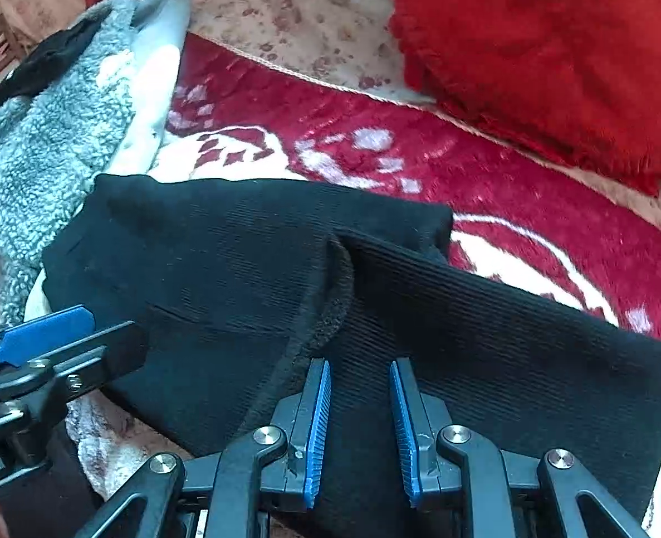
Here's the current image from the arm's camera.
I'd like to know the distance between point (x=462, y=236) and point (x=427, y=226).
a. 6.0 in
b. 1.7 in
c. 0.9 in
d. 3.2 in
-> b
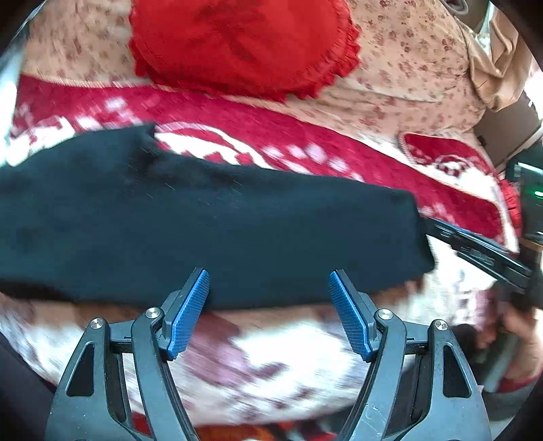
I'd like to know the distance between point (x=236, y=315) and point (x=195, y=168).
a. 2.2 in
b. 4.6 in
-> b
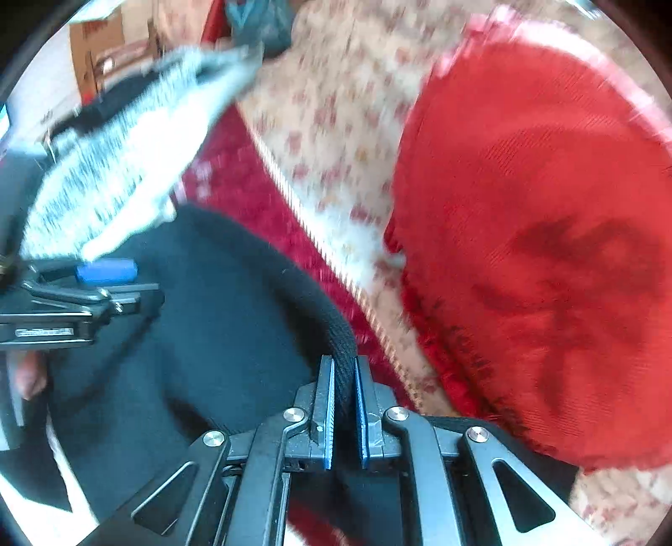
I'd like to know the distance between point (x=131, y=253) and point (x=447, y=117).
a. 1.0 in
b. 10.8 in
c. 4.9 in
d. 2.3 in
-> b
